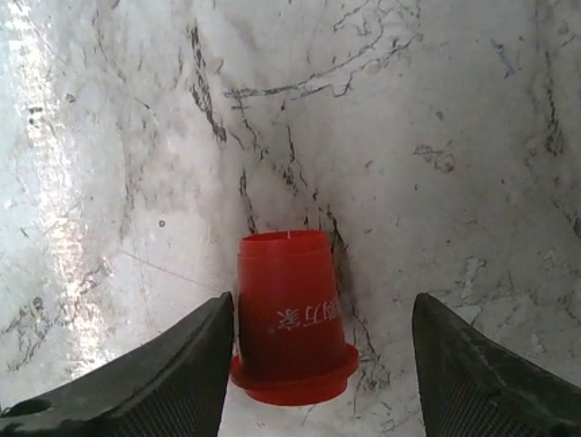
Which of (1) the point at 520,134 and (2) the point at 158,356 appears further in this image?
(1) the point at 520,134

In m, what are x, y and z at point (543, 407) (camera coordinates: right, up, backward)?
(0.035, -0.026, -0.069)

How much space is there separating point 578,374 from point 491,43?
4.70 inches

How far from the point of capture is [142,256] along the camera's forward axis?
0.519 feet

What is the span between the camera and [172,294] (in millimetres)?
162

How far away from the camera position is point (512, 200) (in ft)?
0.533

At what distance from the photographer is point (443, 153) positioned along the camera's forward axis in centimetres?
15.7

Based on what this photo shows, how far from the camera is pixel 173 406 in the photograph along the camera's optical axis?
3.61 inches

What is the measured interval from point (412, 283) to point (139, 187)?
3.44 inches

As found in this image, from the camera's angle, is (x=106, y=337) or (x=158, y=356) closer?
(x=158, y=356)

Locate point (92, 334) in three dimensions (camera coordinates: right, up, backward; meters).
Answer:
(-0.060, -0.035, -0.163)

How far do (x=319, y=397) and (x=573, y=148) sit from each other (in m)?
0.109

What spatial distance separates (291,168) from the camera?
0.155 meters

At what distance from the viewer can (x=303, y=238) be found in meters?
0.136

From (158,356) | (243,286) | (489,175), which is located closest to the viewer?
(158,356)

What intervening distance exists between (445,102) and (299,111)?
0.043m

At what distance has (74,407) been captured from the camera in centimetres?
7.4

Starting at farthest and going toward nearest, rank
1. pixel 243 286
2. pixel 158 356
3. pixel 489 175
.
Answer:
pixel 489 175
pixel 243 286
pixel 158 356

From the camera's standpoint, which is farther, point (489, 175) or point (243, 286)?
point (489, 175)

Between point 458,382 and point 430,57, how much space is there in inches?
3.70

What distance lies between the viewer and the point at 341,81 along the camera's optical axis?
0.492ft

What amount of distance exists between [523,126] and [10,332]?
16.5cm

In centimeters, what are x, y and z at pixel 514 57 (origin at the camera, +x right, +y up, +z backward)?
(6.5, 4.7, -15.2)
